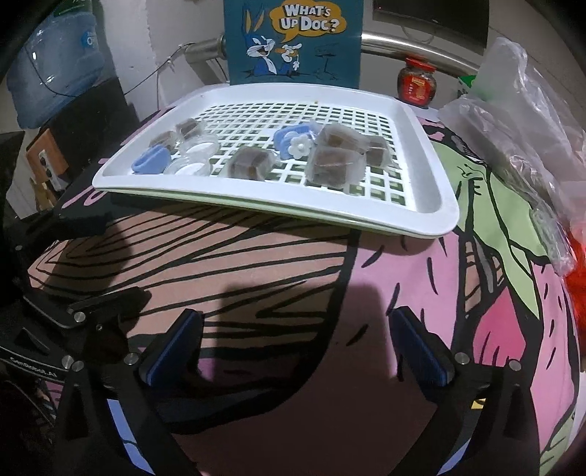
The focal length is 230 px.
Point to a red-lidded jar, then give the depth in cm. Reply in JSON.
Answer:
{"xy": [418, 82], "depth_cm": 30.0}

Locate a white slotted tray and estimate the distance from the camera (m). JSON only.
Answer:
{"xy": [436, 205], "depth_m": 0.121}

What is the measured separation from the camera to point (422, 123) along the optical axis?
261mm

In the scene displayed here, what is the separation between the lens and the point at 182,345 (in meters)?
0.083

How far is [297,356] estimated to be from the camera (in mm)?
101

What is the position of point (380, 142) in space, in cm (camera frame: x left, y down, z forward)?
(-7.0, -8.3, 15.9)

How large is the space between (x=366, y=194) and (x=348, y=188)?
0.044ft

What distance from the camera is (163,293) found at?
122 millimetres

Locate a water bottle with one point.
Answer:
(55, 62)

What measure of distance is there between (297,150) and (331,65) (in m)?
0.290

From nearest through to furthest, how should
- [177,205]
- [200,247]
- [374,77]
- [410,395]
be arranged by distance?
[410,395] < [200,247] < [177,205] < [374,77]

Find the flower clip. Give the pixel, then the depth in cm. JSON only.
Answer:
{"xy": [296, 144], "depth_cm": 16.6}

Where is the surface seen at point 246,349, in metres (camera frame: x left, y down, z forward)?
(0.024, 0.052, 0.103)

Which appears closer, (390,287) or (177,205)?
(390,287)

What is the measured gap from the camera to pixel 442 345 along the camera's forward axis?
6.9 centimetres

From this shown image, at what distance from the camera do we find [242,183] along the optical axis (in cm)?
11.9

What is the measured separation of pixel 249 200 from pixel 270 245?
36mm

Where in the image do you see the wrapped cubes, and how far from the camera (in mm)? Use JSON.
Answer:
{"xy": [332, 161], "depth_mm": 144}

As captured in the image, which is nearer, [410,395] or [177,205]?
[410,395]

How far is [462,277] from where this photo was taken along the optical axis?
0.121 m

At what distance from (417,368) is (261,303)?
0.085 m

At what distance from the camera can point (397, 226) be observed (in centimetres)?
10.4
